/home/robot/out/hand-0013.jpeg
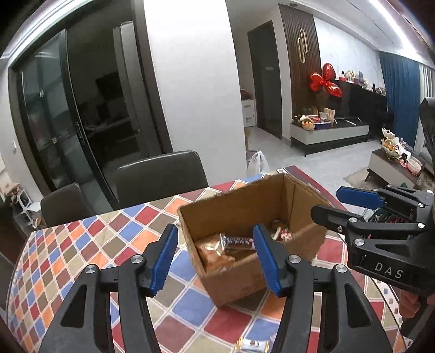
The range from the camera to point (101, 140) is 1270 mm.
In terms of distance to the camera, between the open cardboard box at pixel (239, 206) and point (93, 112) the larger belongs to point (93, 112).
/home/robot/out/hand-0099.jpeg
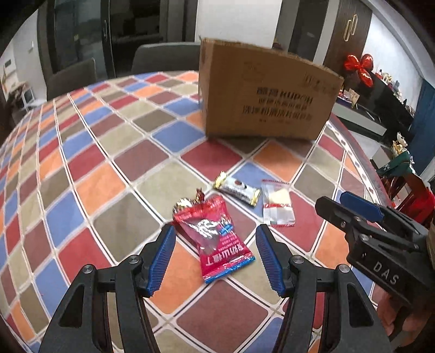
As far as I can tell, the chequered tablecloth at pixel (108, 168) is 214 mm from the camera.
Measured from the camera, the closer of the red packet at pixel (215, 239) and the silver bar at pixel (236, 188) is the red packet.
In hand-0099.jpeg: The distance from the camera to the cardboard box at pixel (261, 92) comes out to 202 mm.
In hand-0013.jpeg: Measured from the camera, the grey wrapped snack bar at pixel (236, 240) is 321 mm away.
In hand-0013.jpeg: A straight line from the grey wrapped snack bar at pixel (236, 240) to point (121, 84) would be 1472 mm long.
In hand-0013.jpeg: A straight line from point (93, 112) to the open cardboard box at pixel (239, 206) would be 1554 mm long.
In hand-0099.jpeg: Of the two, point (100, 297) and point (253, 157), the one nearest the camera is point (100, 297).
